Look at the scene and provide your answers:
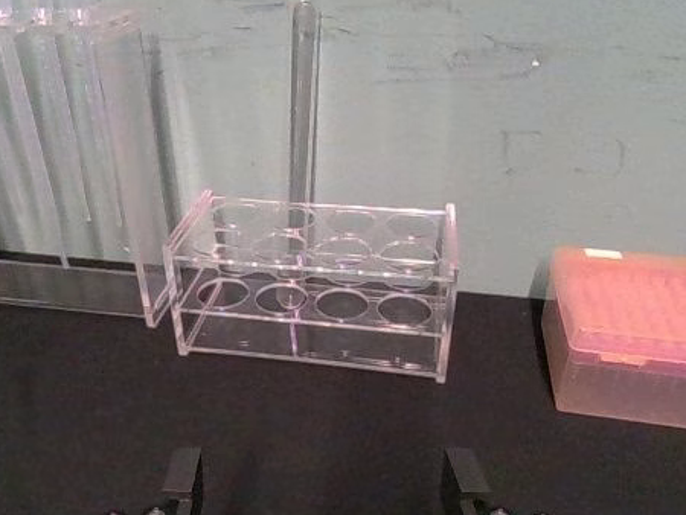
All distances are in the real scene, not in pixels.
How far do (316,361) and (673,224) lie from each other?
0.742 ft

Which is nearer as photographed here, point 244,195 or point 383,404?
point 383,404

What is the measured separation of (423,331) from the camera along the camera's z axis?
341mm

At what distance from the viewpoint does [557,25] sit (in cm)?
32.3

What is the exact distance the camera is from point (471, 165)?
14.49 inches

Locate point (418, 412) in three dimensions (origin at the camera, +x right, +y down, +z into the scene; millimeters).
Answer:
(39, 81, 314)

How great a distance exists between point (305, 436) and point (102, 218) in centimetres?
23.0

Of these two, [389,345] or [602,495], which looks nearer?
[602,495]

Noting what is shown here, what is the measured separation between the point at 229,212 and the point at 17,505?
215 millimetres

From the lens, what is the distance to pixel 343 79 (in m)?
0.352

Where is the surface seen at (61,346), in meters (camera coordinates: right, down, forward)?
(-0.171, 0.054, 0.350)

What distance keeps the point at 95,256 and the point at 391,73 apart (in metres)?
0.254

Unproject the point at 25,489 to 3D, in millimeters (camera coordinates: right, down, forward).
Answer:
(-147, 108, 262)

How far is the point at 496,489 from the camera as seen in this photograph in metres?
0.275

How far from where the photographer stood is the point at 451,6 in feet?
1.066

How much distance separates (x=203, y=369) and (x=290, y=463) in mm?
85

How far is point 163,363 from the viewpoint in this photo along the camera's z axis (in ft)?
1.117

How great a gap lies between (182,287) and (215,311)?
0.036m

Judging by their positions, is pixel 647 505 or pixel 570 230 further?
pixel 570 230

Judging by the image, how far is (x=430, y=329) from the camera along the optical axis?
351 millimetres

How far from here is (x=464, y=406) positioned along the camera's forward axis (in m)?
0.320
